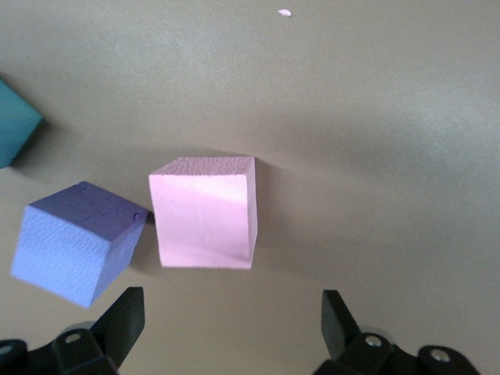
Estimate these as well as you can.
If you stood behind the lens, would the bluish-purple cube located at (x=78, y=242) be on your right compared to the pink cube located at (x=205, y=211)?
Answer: no
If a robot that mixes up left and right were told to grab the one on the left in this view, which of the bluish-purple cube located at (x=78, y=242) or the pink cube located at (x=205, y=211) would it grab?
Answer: the pink cube
